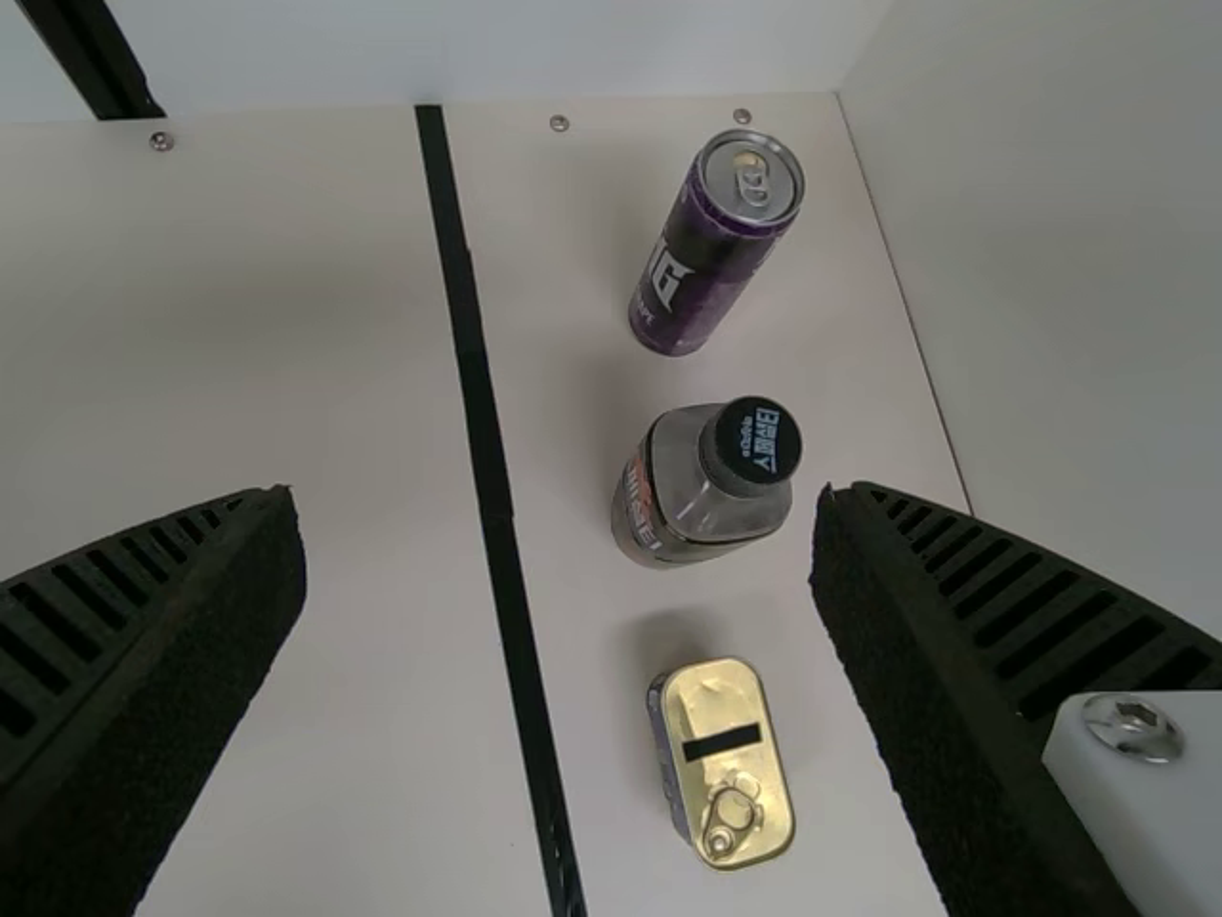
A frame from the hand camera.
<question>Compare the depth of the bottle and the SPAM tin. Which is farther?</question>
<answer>the SPAM tin</answer>
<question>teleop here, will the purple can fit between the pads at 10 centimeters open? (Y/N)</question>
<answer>Y</answer>
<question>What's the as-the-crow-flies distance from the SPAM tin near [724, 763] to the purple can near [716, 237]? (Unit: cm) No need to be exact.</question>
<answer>26 centimeters</answer>
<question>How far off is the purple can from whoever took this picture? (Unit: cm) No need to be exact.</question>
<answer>36 centimeters</answer>
